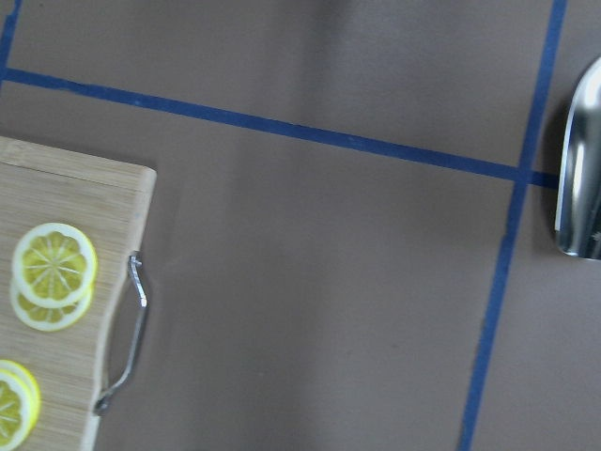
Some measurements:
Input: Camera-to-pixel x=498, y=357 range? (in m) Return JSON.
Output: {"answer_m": 0.309}
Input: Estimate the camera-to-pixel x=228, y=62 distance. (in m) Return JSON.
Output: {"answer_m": 0.323}
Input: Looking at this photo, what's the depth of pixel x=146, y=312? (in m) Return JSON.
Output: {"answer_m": 0.320}
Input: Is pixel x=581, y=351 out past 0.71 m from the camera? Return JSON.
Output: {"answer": false}
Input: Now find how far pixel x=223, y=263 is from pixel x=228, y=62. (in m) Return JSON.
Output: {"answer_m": 0.149}
